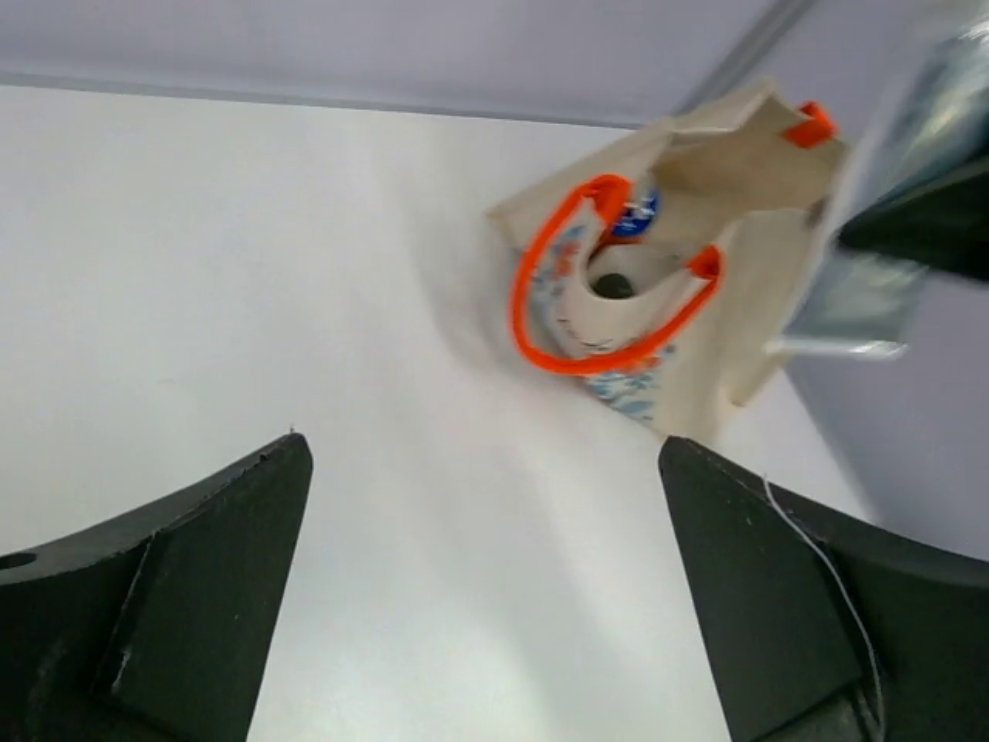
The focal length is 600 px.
**Along the viewing direction, how far away is the tube located at column 904, row 170? Answer in m.**
0.287

**Are the gripper fingertips closer than 0.18 m to the black cap located at column 614, row 286?**
no

**The tube located at column 904, row 170 right of the gripper?**
yes

